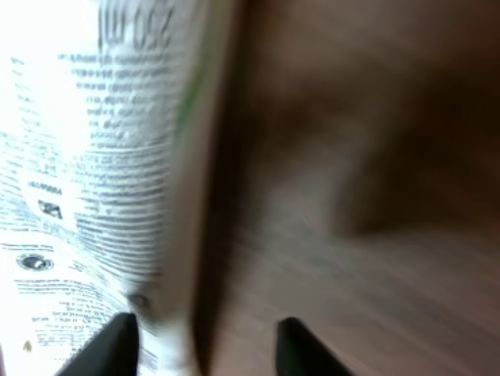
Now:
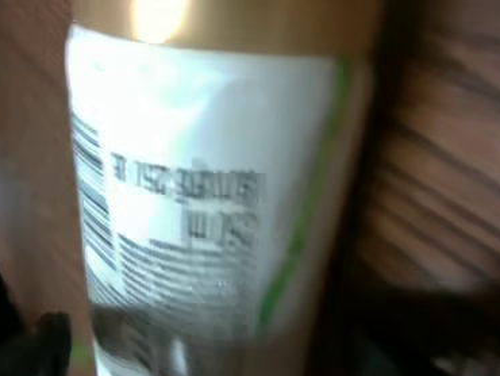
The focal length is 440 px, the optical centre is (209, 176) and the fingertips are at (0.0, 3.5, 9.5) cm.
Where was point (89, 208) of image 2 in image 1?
out of view
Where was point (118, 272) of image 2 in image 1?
[11, 110]
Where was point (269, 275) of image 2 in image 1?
[186, 82]
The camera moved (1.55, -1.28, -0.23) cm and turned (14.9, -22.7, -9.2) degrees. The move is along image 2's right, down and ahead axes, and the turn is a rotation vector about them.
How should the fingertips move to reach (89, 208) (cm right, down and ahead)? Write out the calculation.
Match in image 1: out of view, so can't triangulate
Depth ≈ 8.3 cm
Right of the camera = (x − centre x) × depth / focal length = (89 − 209) × 8.3 / 440 = -2.3 cm
Down from the camera = (y − centre y) × depth / focal length = (208 − 176) × 8.3 / 440 = 0.6 cm
From the fingertips = (right, down, depth) − fingertips = (-2.3, 0.6, 8.3) − (0.0, 3.5, 9.5) = (-2.3, -2.9, -1.2) cm
Between the fingers? no
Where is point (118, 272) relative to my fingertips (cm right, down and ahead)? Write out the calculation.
Match in image 1: (11, 110)
Lens distortion: small
With the camera's turn undone = (11, 110) rotated by (-14.9, 22.7, 9.2) degrees = (201, 212)
Parallax in x = 201 − 118 = 83 px
Pixels from centre = 201 − 209 = -8 px
Depth = (focal length × move right − pixels from centre × move ahead) / parallax = (440 × 1.55 − (-8) × (-0.23)) / 83 = (682 − 1.84) / 83 = 680.16 / 83 = 8.2 cm
Right of the camera = (x − centre x) × depth / focal length = (118 − 209) × 8.2 / 440 = -1.7 cm
Down from the camera = (y − centre y) × depth / focal length = (272 − 176) × 8.2 / 440 = 1.8 cm
From the fingertips = (right, down, depth) − fingertips = (-1.7, 1.8, 8.2) − (0.0, 3.5, 9.5) = (-1.7, -1.7, -1.3) cm
Between the fingers? no
